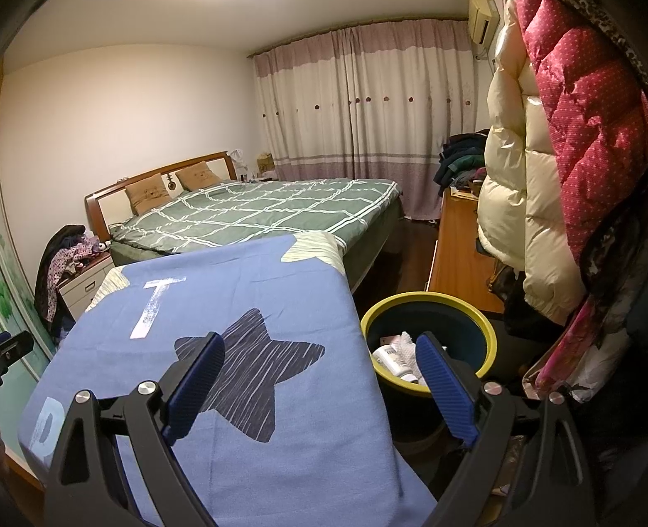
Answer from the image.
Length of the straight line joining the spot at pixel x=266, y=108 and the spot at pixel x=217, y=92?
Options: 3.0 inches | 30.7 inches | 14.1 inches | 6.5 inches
30.7 inches
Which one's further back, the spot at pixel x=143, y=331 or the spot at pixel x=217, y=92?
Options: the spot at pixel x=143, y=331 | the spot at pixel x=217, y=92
the spot at pixel x=217, y=92
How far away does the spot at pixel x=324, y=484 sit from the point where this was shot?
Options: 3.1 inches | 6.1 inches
6.1 inches
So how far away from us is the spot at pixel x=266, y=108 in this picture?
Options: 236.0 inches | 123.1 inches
123.1 inches
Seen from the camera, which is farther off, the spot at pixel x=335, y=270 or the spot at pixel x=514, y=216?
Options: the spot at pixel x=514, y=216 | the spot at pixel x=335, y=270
the spot at pixel x=335, y=270
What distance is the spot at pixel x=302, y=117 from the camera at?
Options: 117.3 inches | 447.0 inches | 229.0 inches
117.3 inches
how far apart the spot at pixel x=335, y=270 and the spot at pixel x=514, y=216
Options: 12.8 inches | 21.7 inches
12.8 inches
